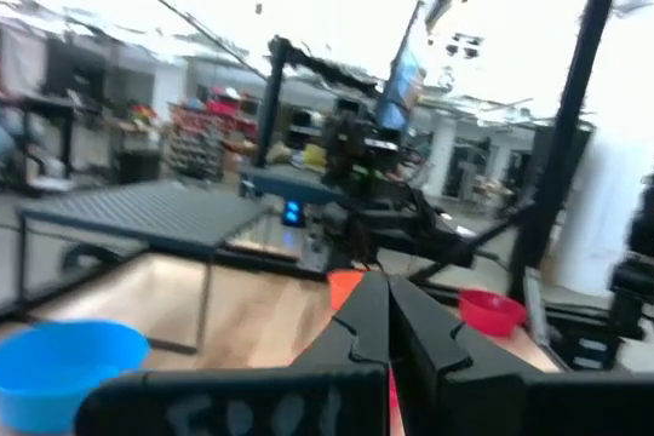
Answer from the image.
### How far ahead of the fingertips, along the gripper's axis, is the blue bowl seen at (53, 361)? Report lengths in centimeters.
approx. 19.2 cm

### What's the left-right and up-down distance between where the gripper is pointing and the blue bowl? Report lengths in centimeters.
left: 28.5 cm and down: 18.5 cm

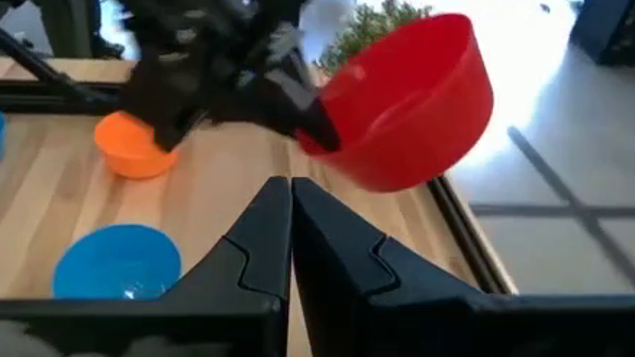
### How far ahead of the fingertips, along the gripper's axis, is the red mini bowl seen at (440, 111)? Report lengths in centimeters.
approx. 11.0 cm

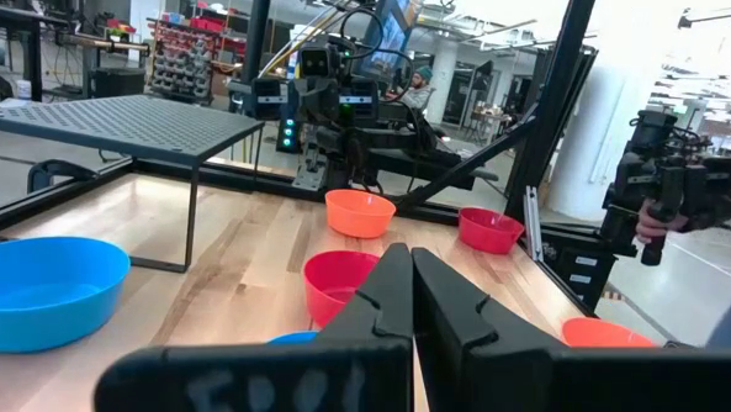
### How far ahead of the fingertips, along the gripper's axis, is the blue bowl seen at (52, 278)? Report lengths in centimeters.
approx. 20.6 cm

